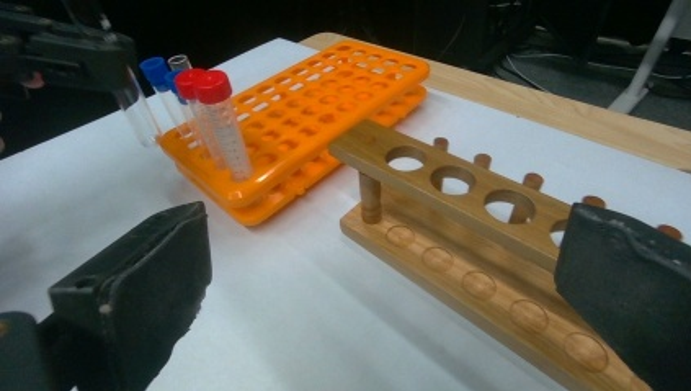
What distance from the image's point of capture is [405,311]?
0.733 ft

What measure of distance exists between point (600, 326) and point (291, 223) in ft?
0.764

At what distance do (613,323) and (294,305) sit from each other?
19.1 centimetres

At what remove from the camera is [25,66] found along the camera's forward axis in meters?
0.181

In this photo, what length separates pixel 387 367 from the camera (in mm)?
201

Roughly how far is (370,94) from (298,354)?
8.91 inches

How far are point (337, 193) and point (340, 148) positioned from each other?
99 millimetres

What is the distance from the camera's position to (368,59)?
1.244ft

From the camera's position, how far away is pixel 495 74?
65.39 inches

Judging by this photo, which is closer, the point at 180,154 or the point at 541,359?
the point at 541,359

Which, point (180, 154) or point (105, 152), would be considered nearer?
point (180, 154)

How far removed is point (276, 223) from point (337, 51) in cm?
22.1

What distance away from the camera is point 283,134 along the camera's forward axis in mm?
292

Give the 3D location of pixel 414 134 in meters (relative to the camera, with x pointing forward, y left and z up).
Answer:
(0.352, -0.068, 0.060)

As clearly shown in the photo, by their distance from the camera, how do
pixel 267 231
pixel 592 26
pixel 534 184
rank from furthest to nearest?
pixel 592 26, pixel 267 231, pixel 534 184

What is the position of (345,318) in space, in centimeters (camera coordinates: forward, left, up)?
(22.5, 0.0, -7.8)

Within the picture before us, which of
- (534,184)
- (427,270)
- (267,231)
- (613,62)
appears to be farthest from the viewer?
(613,62)

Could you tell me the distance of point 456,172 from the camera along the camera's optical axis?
0.615 feet

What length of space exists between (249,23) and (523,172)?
1.187 m

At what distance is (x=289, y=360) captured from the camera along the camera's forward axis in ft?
0.686

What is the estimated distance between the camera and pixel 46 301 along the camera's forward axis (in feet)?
0.842

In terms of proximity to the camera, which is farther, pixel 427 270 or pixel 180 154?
pixel 180 154

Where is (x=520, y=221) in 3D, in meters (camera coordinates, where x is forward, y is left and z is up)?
(0.175, -0.086, -0.013)
